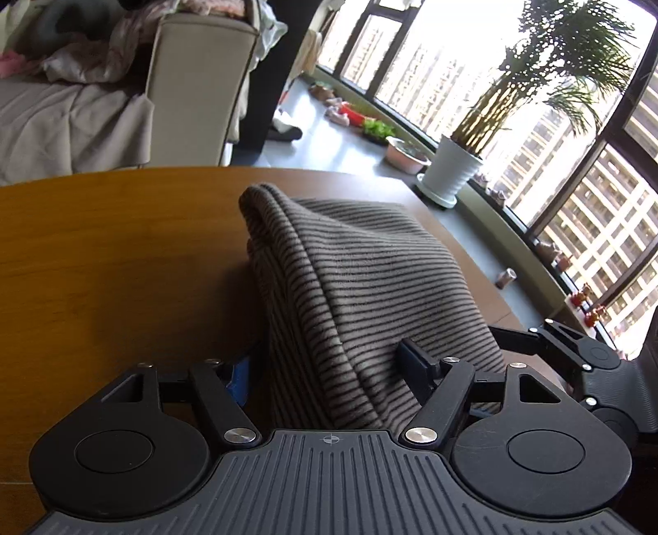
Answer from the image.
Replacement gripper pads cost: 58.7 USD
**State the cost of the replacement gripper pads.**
58.7 USD

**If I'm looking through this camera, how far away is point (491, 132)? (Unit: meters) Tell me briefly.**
Somewhere near 1.58 m.

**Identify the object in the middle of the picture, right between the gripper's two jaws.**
It is a folded piece of striped fabric.

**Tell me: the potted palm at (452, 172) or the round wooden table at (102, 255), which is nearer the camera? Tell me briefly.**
It looks like the round wooden table is nearer.

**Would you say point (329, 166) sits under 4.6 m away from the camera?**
yep

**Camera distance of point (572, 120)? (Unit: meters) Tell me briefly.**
Approximately 1.27 m.

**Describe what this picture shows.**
A black gripper is at a folded striped cloth on a wooden table, in a room with a tall potted plant and large windows looking out on high-rise buildings.

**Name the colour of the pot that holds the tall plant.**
White

